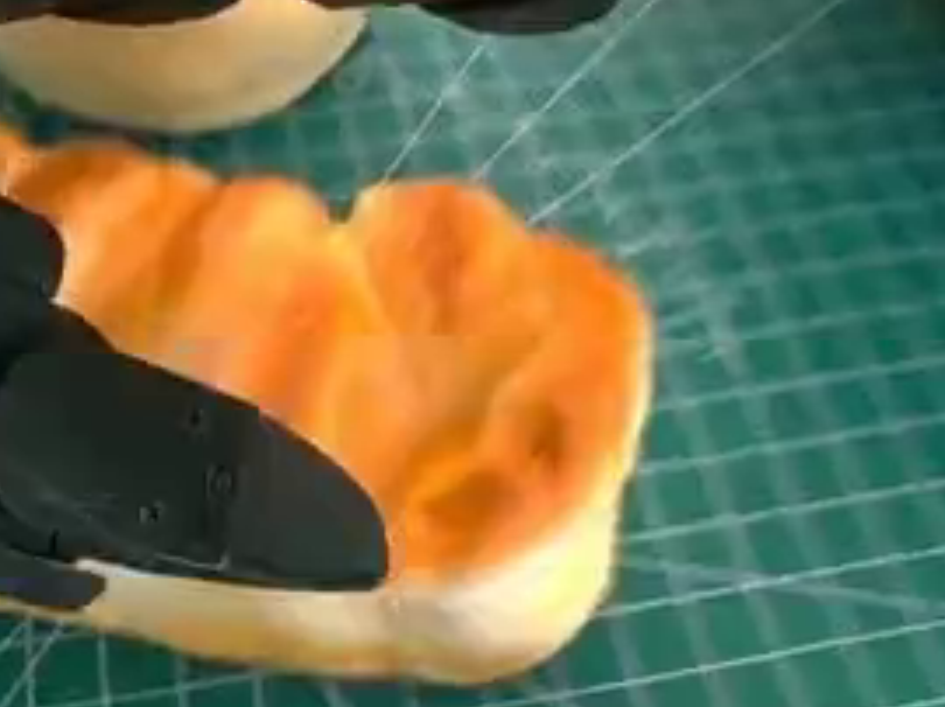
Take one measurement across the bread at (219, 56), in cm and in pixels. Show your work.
Physical span ≈ 6.0 cm
Edges: (26, 93), (363, 29)
Span in the image = √((363 − 26)² + (93 − 29)²) = 343 px
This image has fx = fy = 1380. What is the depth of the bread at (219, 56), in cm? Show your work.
Distance from the camera = focal length × physical span / span in the image = 1380 × 6.0 / 343 = 24.1 cm
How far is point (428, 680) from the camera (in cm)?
17.5
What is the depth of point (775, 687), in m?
0.17
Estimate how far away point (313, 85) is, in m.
0.24
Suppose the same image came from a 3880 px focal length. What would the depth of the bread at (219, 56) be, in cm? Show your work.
Distance from the camera = focal length × physical span / span in the image = 3880 × 6.0 / 343 = 67.9 cm
